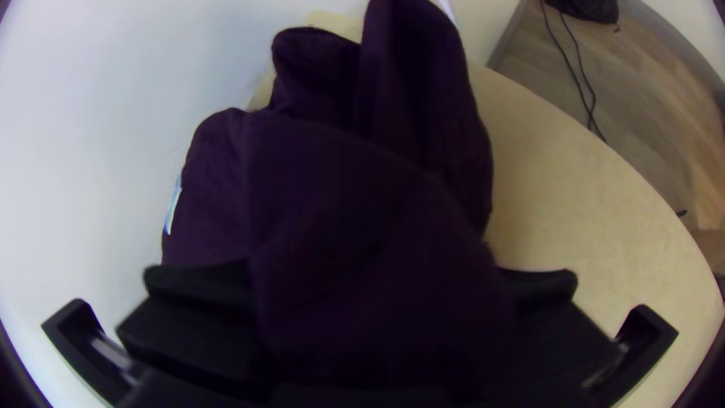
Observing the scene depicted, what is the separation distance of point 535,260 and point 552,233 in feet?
0.054

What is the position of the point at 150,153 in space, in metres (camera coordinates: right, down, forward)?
(-0.274, -0.026, 0.250)

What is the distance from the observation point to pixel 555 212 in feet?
0.340

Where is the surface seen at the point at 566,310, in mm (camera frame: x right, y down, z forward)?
(45, 30, 38)

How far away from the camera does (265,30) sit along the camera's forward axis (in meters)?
0.280

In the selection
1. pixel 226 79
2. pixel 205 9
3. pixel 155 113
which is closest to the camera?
pixel 205 9

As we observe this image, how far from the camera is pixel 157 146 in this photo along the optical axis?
25.4 cm

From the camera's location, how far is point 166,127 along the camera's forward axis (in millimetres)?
253

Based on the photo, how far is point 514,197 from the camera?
0.116 meters

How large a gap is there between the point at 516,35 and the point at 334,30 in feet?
3.233

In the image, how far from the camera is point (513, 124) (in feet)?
0.395

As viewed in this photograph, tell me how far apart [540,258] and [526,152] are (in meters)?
0.055

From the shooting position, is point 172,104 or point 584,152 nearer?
point 584,152

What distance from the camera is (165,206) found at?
0.989 ft

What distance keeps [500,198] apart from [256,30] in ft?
1.050

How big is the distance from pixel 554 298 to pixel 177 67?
13.83 inches

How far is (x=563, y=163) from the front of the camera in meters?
0.105

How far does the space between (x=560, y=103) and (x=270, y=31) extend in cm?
93.1

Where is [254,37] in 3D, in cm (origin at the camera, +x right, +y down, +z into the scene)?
(-13.7, -17.3, 27.7)

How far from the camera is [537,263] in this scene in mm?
104

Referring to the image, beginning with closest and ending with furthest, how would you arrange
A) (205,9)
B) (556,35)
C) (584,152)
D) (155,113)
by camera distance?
1. (584,152)
2. (205,9)
3. (155,113)
4. (556,35)

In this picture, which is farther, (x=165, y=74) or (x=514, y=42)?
(x=514, y=42)

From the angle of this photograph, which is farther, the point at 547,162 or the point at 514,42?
the point at 514,42
